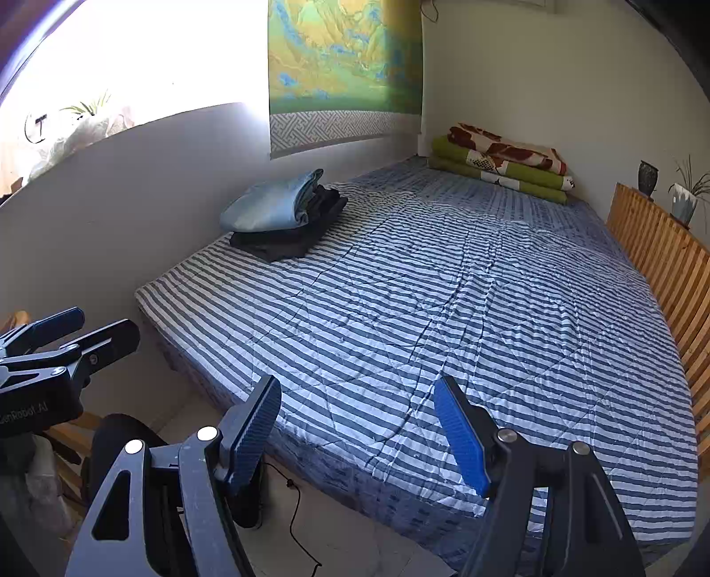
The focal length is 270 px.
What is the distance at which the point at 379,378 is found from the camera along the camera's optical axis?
383mm

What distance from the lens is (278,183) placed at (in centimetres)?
73.3

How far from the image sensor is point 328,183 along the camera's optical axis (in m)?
1.128

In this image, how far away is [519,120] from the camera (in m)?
1.281

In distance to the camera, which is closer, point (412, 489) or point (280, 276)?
point (412, 489)

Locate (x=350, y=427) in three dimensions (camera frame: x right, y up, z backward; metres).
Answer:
(-0.006, -0.149, -0.322)

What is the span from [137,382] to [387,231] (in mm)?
897

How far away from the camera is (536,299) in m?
0.502

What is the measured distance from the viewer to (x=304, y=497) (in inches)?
24.50

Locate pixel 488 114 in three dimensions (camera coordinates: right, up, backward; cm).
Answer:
(91.4, 132.8, -137.9)

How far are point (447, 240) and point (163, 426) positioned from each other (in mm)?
1125

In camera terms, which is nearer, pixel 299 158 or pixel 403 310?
pixel 403 310

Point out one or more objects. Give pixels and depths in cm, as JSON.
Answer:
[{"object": "bed", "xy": [443, 320], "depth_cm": 47.0}]

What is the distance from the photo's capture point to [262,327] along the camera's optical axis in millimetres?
467

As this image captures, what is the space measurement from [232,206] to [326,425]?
2.126 ft

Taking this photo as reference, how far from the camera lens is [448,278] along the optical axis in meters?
0.561

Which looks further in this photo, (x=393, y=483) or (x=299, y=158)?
(x=299, y=158)

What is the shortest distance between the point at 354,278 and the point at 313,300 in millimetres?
105
